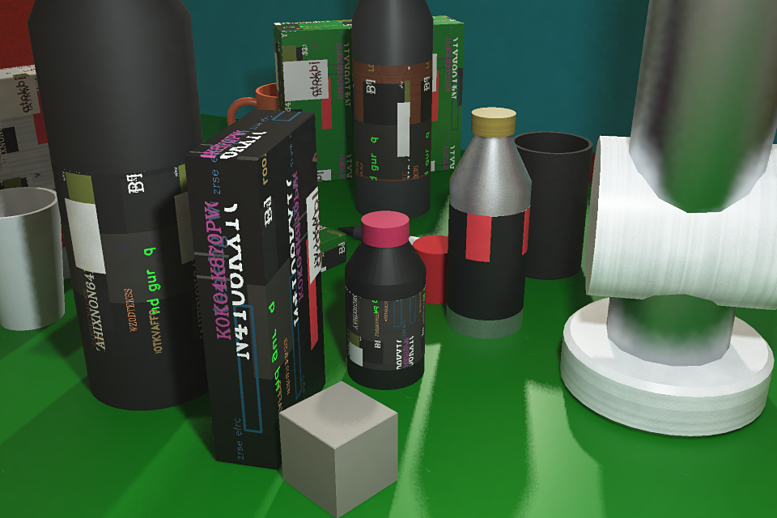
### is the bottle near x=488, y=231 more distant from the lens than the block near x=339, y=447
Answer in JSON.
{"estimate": true}

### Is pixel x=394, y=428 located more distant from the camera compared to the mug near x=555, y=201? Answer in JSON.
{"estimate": false}

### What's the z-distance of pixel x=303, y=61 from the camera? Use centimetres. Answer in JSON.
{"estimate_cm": 88.2}

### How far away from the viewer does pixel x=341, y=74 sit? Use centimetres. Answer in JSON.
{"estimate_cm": 89.7}

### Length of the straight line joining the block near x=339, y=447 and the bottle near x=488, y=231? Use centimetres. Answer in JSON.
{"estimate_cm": 21.3}

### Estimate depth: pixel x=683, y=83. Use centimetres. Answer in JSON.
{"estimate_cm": 42.7}

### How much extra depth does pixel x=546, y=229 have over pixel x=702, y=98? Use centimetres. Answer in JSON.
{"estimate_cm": 26.0}

